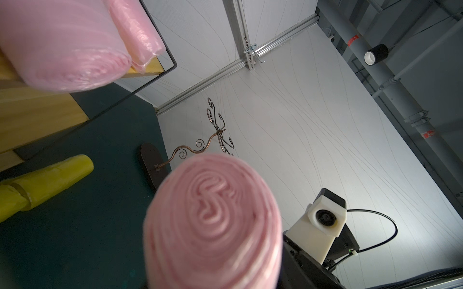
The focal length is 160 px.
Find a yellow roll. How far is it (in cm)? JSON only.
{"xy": [39, 185], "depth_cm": 29.7}
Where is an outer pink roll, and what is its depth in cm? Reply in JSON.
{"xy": [213, 237], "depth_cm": 6.9}
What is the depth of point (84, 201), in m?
0.393
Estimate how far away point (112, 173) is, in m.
0.496
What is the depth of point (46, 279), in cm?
28.8
